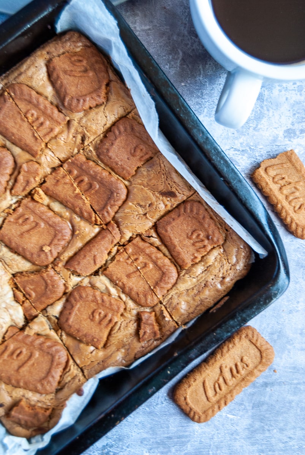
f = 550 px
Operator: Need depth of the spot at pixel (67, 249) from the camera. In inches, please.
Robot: Approx. 11.9 inches
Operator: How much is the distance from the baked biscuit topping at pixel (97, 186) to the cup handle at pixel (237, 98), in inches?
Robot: Approx. 3.5 inches
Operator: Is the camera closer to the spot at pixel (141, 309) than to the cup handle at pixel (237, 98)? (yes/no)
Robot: No
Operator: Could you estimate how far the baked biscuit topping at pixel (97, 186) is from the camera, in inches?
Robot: Approx. 11.8 inches
